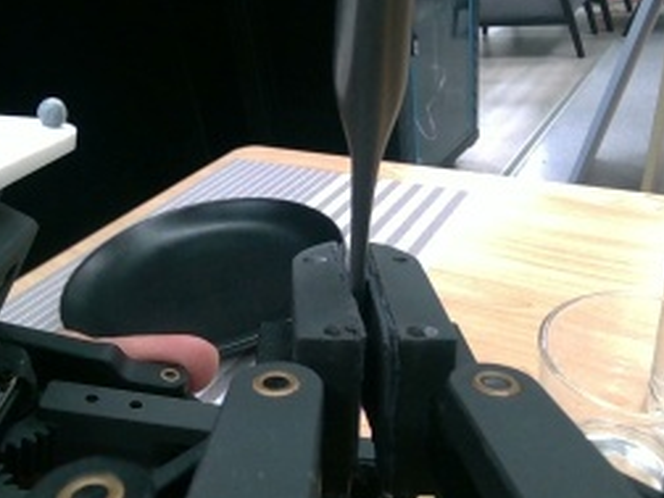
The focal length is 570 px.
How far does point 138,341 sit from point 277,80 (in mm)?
1499

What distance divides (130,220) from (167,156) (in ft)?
3.09

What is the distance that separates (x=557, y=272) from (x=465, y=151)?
1.76 metres

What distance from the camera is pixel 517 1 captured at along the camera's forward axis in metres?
3.05

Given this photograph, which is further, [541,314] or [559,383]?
[541,314]

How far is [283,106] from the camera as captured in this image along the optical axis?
1609 mm

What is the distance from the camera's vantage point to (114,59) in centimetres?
127.4

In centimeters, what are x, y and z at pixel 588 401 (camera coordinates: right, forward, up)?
(8.9, 20.2, -5.3)

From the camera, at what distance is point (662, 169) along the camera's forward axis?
1683 millimetres

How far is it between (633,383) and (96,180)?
4.100 feet

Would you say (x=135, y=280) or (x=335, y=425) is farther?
(x=135, y=280)

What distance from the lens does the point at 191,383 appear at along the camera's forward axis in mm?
159

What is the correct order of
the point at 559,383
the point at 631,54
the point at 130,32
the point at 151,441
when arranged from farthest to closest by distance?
the point at 631,54, the point at 130,32, the point at 559,383, the point at 151,441

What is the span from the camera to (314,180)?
59.3 cm

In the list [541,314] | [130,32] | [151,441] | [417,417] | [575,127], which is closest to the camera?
[417,417]

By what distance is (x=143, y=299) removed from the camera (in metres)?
0.43

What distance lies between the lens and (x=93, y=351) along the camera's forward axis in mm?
143

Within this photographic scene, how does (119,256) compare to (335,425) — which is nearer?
(335,425)

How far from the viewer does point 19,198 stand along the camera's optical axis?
1.14 m

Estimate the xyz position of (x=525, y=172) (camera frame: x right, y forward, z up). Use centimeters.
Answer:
(66.6, 201.6, 26.3)

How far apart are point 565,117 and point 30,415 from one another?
2.56 metres

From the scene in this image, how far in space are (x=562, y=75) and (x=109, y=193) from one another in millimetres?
2363

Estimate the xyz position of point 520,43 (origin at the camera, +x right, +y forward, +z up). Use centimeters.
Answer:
(111.0, 345.7, 121.6)
